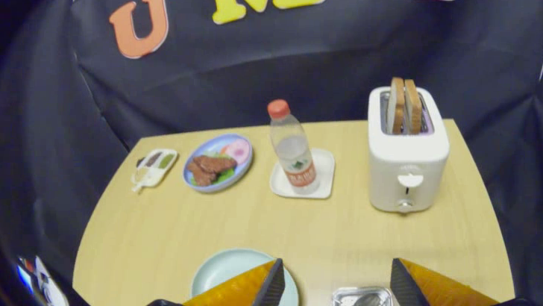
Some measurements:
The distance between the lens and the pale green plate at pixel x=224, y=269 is 39 centimetres.
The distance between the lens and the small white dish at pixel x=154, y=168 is 70 centimetres.
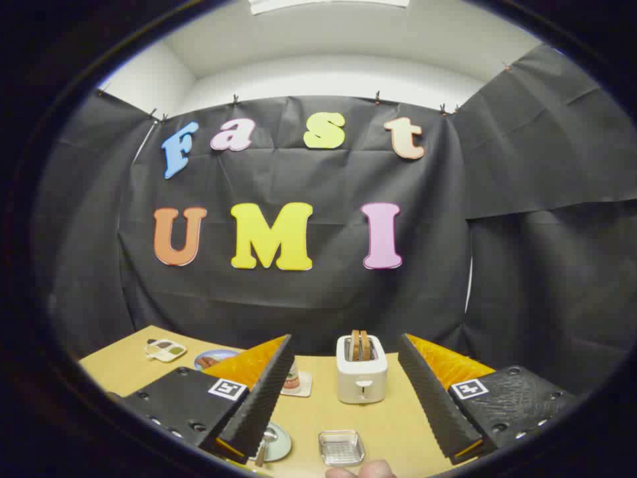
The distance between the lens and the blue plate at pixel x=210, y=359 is 54 centimetres.
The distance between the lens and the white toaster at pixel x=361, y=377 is 37 centimetres.
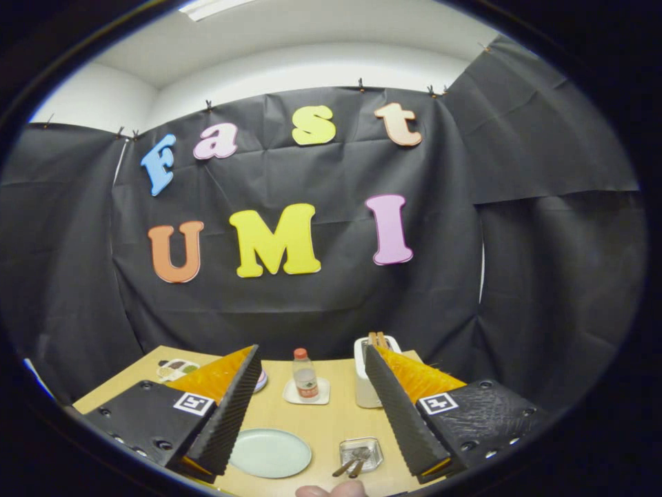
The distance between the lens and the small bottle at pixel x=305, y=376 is 45 centimetres.
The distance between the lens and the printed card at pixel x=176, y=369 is 54 centimetres.
